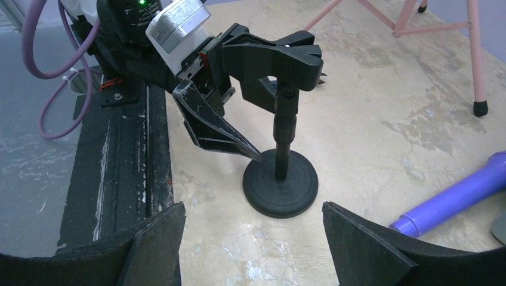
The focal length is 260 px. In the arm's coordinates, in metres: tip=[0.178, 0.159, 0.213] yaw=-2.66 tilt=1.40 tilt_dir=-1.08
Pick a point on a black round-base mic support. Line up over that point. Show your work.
Black round-base mic support: pixel (280, 179)
Where the gripper would land: (259, 282)
Offset right in the picture ≈ 0.031 m
Offset up in the picture ≈ 0.126 m
Picture right, in the arm's axes = (cos(yaw), sin(yaw)) = (cos(-2.66), sin(-2.66)) = (-0.886, -0.463)
Picture up, in the arm's axes = (-sin(yaw), cos(yaw)) = (0.463, -0.886)
Move = offset right × picture right + offset up × picture up = 0.031 × (-0.886, -0.463) + 0.126 × (0.463, -0.886) = (0.031, -0.126) m
Target = tip + move = (0.178, 0.159) + (0.031, -0.126) = (0.209, 0.033) m
Distance to move = √(0.031² + (-0.126)²) = 0.130 m
Lined up already (within 0.02 m)? 0.130 ≥ 0.02, so no
